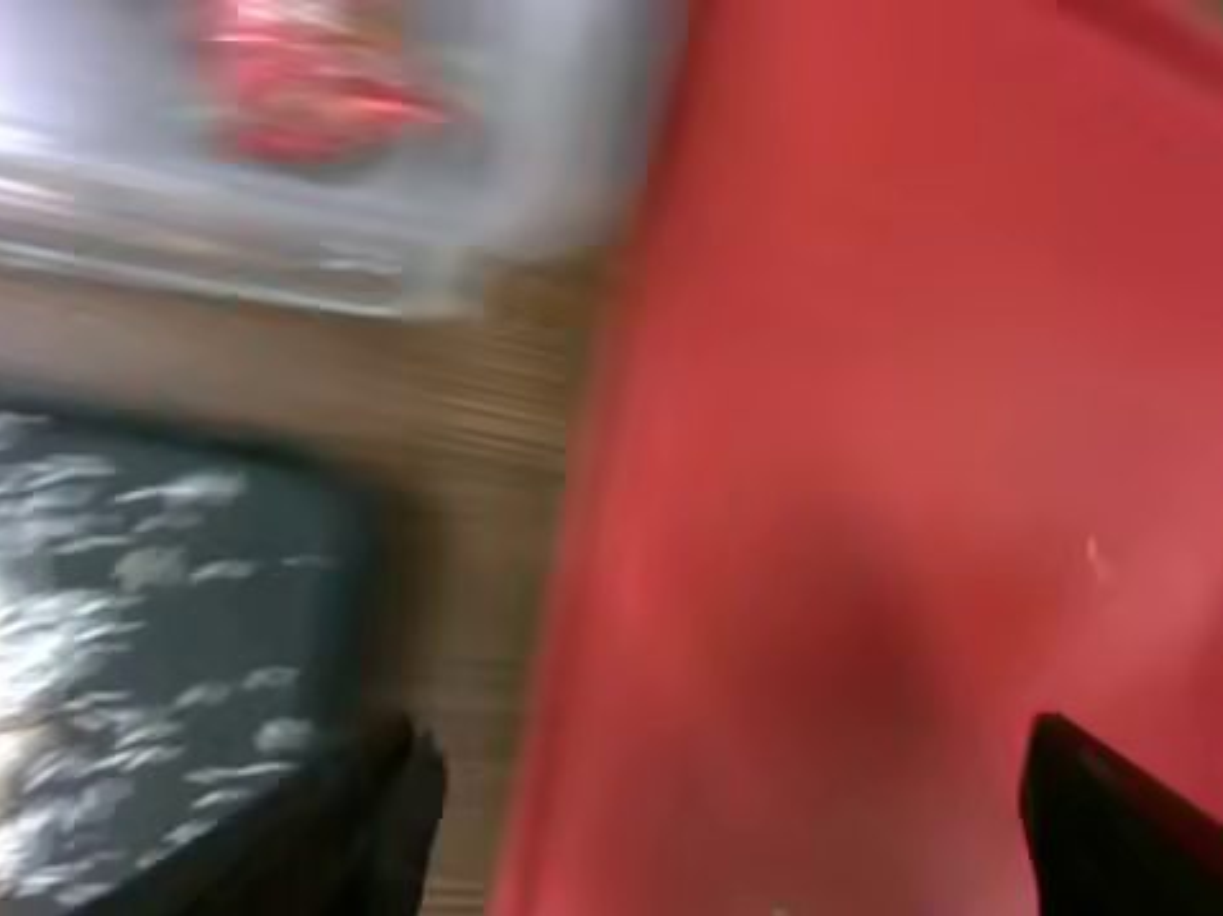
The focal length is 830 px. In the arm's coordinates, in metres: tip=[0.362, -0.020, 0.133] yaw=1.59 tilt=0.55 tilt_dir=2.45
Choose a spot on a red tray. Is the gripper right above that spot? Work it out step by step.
Red tray: at (937, 438)
Spot straight below the gripper: (529, 558)
Error right in the image ≈ 0.134 m
Error up in the image ≈ 0.033 m
Image right, in the arm's axes = (cos(yaw), sin(yaw)) = (cos(1.59), sin(1.59)) = (-0.019, 1.000)
Image up, in the arm's axes = (-sin(yaw), cos(yaw)) = (-1.000, -0.019)
Move = error right × image right + error up × image up = 0.134 × (-0.019, 1.000) + 0.033 × (-1.000, -0.019) = (-0.036, 0.133) m
Target = tip + move = (0.362, -0.020) + (-0.036, 0.133) = (0.326, 0.113) m
Distance to move = √((-0.036)² + 0.133²) = 0.138 m
Lined up (within 0.02 m)? 0.138 ≥ 0.02, so no
